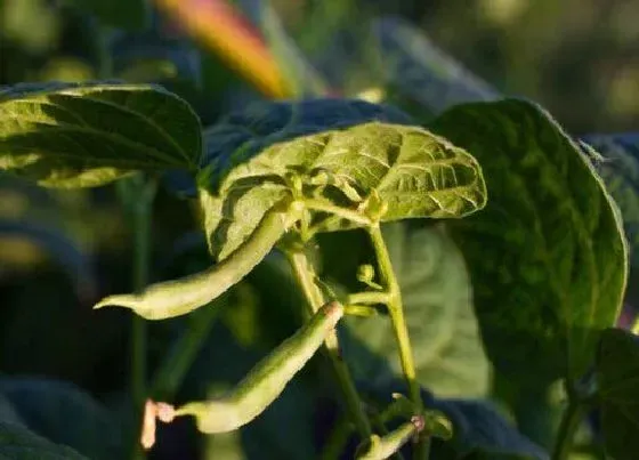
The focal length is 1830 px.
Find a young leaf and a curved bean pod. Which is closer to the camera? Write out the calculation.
Young leaf: pixel (536, 241), depth ≈ 58.8 cm
Curved bean pod: pixel (212, 276), depth ≈ 46.8 cm
Depths: 46.8 < 58.8
Closer: curved bean pod
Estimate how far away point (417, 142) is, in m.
0.49
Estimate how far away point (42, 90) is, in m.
0.49
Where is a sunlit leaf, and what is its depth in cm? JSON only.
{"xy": [339, 158], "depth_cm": 49.9}
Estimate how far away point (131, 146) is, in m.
0.55
